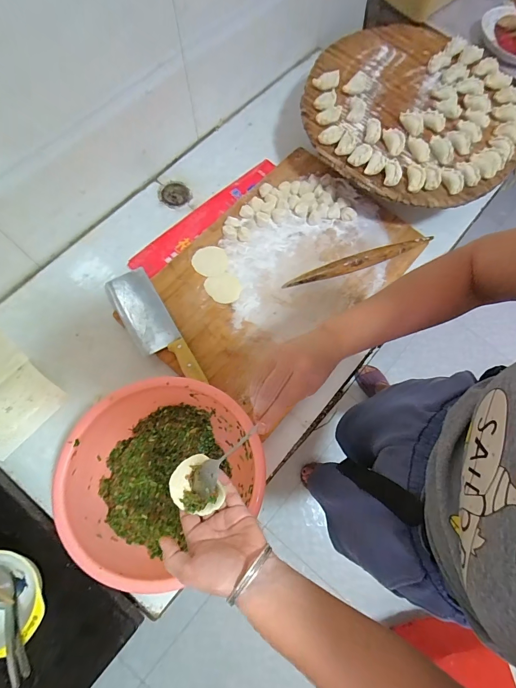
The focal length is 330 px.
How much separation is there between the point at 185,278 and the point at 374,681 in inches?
25.32

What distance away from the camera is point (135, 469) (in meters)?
0.528

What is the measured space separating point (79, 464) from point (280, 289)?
46.1 cm

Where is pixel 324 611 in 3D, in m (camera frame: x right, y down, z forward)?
(0.062, 0.247, 0.280)

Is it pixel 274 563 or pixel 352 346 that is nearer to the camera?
pixel 274 563

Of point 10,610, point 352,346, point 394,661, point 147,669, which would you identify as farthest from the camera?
point 147,669

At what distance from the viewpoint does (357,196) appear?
2.499 feet

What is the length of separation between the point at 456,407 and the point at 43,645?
626mm

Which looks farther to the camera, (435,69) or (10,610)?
(435,69)

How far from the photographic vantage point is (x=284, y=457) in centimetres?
59.1

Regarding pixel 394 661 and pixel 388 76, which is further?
pixel 388 76

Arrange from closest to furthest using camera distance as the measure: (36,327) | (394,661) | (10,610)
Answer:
(394,661), (10,610), (36,327)

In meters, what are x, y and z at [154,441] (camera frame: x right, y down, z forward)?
(-0.165, 0.162, 0.541)

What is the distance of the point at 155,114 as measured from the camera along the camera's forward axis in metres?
0.734

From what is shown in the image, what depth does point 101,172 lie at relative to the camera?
72.2cm

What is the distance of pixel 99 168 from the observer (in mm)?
714

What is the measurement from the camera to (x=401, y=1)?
3.147 ft

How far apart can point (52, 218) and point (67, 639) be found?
70.4cm

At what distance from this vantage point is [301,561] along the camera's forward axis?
113.2cm

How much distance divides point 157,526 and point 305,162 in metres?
0.800

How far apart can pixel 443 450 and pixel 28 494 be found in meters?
0.637

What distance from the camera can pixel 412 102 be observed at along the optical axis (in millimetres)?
727

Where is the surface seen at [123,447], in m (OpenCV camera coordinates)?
(-0.228, 0.181, 0.574)
